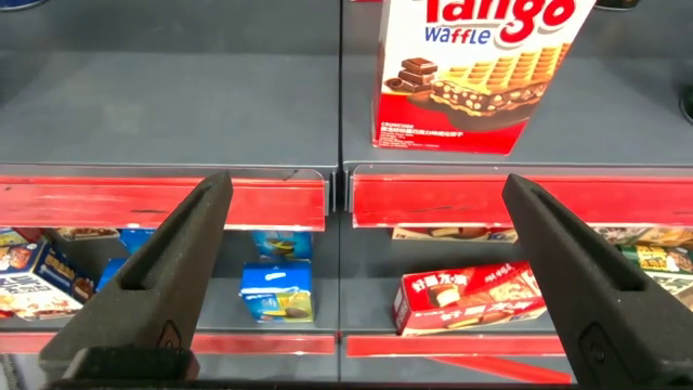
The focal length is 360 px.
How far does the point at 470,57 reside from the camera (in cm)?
18.8

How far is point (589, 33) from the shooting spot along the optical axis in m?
0.35

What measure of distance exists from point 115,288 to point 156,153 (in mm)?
204

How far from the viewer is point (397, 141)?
0.795 feet

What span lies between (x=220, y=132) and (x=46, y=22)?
0.888 ft

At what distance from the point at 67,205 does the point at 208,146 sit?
0.348 ft

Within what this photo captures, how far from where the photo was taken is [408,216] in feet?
0.82

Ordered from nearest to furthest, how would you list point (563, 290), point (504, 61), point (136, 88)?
point (563, 290) → point (504, 61) → point (136, 88)

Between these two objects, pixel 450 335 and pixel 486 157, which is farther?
pixel 450 335

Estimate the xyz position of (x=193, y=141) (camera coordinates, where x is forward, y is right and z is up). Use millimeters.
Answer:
(260, -112, 39)

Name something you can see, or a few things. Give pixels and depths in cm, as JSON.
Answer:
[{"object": "waffle box", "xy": [475, 70], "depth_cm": 19.4}]

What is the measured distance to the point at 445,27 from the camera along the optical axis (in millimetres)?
175

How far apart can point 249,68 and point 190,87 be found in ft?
0.17

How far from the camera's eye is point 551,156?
250 millimetres

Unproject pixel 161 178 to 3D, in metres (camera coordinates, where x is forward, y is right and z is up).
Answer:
(0.248, -0.129, 0.011)

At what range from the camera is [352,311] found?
0.57m

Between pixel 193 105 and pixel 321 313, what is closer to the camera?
pixel 193 105

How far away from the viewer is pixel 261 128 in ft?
0.87
